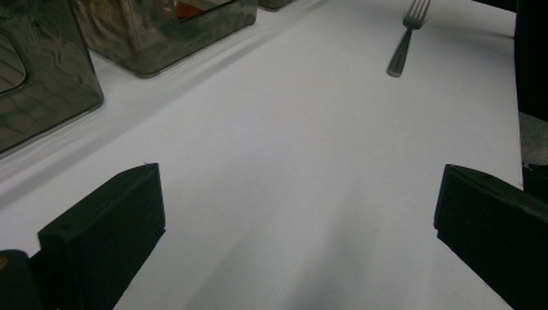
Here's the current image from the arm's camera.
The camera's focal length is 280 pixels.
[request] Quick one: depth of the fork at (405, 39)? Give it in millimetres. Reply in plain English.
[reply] The fork at (405, 39) lies at roughly 314 mm from the camera.
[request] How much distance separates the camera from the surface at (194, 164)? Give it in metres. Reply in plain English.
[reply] The estimated depth of the surface at (194, 164) from the camera is 0.165 m.
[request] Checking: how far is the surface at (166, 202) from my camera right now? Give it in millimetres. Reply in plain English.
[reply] Relative to the camera, the surface at (166, 202) sits at a depth of 147 mm.
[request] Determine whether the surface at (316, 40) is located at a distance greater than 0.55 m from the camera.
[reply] No.
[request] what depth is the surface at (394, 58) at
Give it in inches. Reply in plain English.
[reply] In camera coordinates, the surface at (394, 58) has a depth of 10.9 in.
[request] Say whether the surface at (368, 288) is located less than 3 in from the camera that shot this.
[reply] No.
